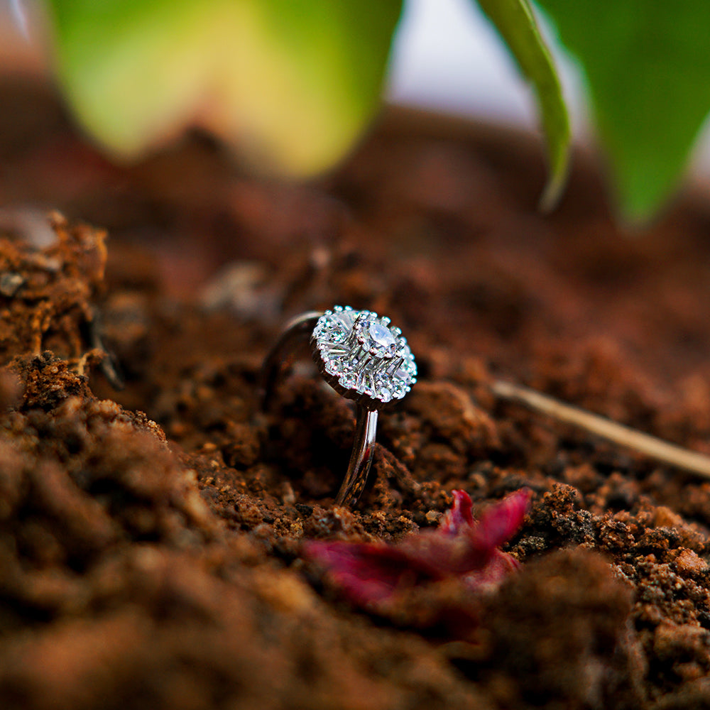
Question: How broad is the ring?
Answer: ~19 millimeters

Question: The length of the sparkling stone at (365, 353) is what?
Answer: ~11 millimeters

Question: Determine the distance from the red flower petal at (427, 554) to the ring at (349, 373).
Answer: ~23 millimeters

